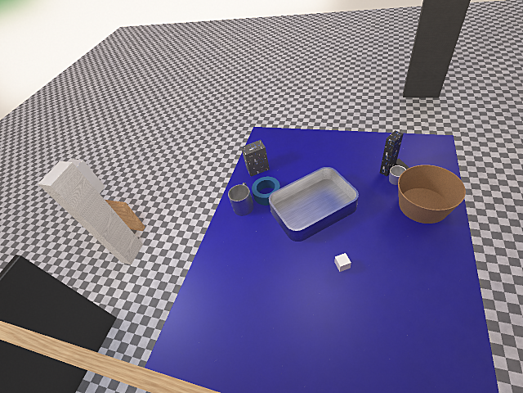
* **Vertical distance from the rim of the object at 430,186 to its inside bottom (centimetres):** 10.0
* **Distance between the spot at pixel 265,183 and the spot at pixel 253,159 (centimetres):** 11.5
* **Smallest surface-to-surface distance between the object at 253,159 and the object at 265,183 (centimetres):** 7.4
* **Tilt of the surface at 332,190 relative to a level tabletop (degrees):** 0
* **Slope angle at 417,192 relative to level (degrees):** 1
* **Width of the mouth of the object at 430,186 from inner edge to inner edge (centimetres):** 19.9
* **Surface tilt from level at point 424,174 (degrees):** 79
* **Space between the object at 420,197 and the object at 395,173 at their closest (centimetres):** 2.4
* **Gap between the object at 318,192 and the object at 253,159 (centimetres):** 18.4
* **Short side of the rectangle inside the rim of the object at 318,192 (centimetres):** 19.1
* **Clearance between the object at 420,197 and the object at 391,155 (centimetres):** 7.7
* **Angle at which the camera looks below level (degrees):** 49
